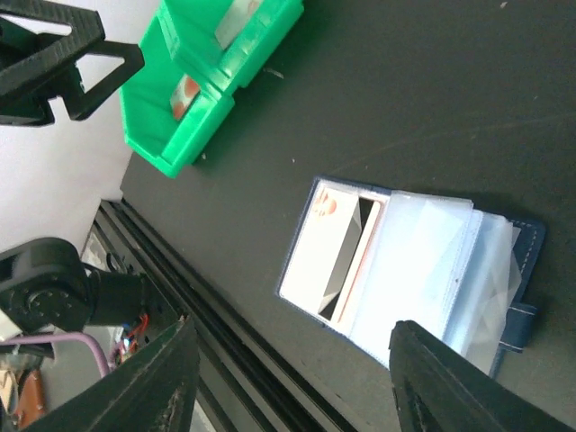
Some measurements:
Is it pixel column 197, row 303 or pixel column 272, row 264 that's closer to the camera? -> pixel column 272, row 264
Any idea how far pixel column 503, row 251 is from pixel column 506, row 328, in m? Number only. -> 0.034
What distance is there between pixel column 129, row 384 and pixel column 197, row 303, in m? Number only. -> 0.318
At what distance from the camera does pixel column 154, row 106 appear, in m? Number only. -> 0.479
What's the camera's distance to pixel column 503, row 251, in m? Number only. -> 0.161
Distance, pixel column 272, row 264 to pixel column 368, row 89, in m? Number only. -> 0.160
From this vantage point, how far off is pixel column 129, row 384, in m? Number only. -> 0.061
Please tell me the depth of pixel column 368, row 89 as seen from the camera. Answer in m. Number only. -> 0.269
